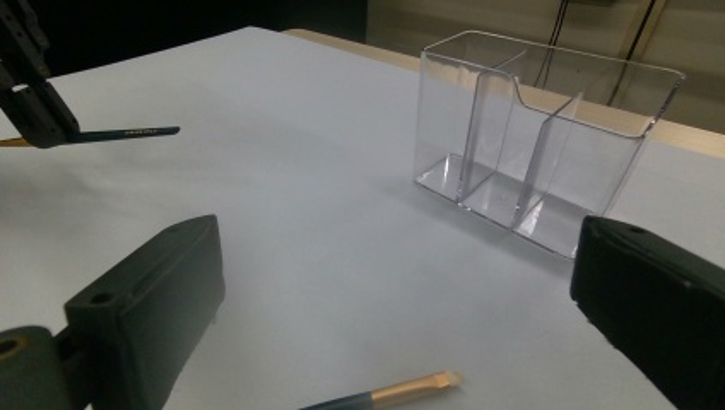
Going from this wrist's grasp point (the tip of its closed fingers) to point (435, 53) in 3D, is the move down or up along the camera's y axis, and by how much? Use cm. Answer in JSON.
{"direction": "up", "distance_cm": 9.6}

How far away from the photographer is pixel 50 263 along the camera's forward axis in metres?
0.232

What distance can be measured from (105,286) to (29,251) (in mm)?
251

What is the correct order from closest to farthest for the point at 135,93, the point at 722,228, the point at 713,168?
the point at 722,228 → the point at 713,168 → the point at 135,93

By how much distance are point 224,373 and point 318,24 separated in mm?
1347

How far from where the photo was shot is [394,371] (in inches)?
6.85

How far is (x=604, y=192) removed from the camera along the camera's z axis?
0.190 meters

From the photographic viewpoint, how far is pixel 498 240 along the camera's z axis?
240mm

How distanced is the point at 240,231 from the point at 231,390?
10.8cm

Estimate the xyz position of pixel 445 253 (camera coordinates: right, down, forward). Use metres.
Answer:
(0.052, 0.031, 0.231)

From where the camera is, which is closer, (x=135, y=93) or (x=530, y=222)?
(x=530, y=222)

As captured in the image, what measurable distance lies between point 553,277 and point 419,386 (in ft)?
0.351

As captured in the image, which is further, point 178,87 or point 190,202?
point 178,87

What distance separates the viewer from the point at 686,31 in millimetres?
1105

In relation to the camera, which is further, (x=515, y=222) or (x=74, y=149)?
(x=74, y=149)

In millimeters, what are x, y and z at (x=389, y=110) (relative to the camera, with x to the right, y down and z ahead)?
(28, -99, 391)

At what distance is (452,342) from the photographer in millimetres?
185

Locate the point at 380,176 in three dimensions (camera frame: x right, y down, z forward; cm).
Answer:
(1.5, -2.2, 29.7)

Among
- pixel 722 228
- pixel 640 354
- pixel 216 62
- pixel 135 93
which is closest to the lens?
pixel 640 354

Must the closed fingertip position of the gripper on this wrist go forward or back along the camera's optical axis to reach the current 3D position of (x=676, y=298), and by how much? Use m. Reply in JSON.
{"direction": "back", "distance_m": 0.050}

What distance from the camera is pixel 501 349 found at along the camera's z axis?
0.181m

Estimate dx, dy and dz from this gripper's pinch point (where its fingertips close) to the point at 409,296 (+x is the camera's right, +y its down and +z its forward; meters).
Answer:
(0.018, 0.045, 0.094)

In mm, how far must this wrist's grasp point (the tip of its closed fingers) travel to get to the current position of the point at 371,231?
136

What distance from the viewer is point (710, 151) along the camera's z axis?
0.348 m

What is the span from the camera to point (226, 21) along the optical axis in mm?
1085

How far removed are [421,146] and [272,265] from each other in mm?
131

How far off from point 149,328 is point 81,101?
1.591ft
